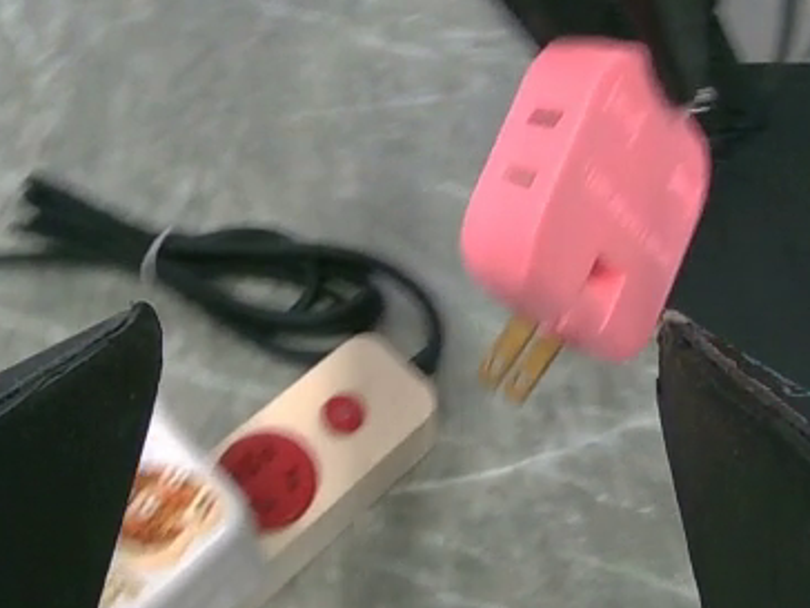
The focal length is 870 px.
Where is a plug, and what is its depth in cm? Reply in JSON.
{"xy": [593, 183], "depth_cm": 16.7}
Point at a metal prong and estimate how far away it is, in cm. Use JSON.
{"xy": [544, 350], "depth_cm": 17.9}
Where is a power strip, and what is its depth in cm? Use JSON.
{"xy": [203, 560], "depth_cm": 22.7}
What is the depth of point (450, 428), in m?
0.345
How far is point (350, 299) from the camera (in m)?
0.377
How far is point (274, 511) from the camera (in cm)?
29.3
